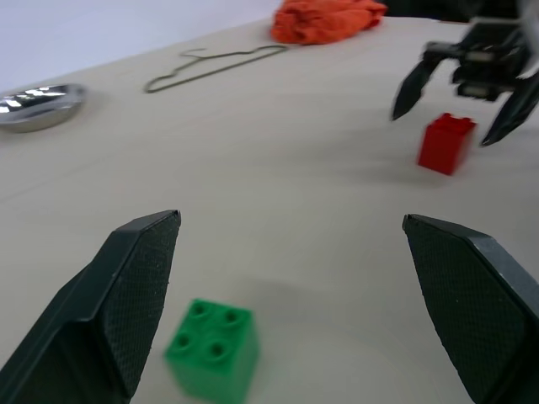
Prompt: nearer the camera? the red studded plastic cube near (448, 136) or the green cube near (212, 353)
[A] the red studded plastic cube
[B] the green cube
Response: B

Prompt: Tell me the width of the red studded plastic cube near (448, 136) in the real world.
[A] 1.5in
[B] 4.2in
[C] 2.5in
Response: A

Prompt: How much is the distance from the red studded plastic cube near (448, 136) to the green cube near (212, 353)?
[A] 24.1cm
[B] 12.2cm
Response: A

